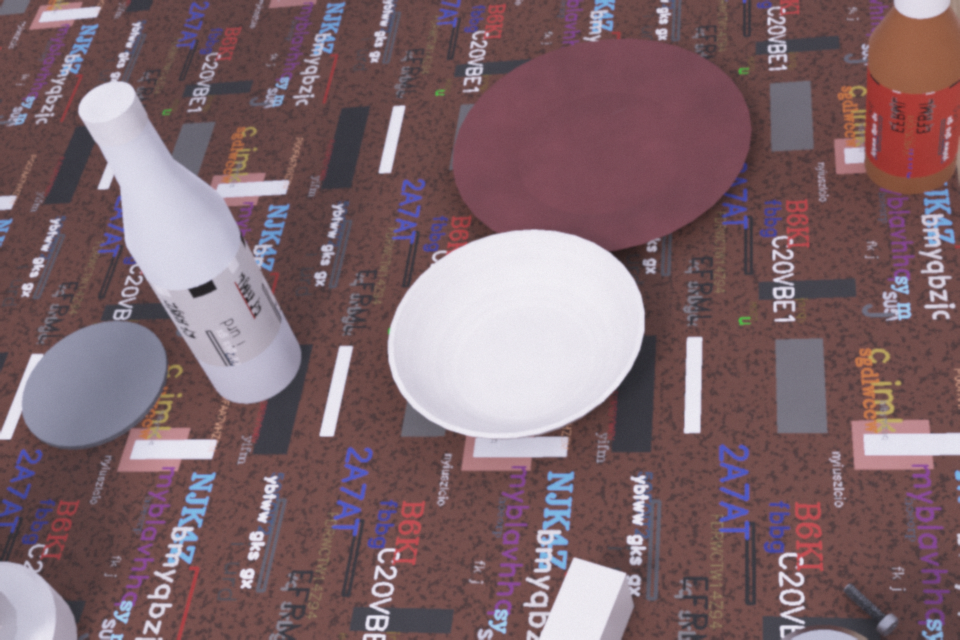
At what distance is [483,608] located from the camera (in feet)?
2.323

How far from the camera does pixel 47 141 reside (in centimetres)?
103.1

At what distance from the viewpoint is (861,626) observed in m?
0.660

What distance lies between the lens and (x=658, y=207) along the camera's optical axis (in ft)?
2.775

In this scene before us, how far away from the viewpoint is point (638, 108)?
914mm

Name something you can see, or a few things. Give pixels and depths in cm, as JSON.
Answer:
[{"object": "coaster", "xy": [95, 385], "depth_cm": 85.8}, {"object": "bowl", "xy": [516, 334], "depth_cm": 81.3}]

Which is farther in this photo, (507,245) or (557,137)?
(557,137)

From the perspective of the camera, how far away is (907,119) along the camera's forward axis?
0.775 metres

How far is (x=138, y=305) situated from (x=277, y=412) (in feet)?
0.497

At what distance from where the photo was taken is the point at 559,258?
81.8cm

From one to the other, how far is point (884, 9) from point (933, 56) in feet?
0.671

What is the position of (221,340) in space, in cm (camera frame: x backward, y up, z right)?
(-77.7, -1.2, -15.3)

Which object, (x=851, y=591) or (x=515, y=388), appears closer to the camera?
(x=851, y=591)

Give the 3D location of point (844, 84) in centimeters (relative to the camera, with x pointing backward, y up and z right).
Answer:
(-89.4, 16.1, 24.9)

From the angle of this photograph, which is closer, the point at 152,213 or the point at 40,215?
the point at 152,213

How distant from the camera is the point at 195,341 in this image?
782mm

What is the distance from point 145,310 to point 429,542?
0.940ft

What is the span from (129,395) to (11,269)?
174 mm
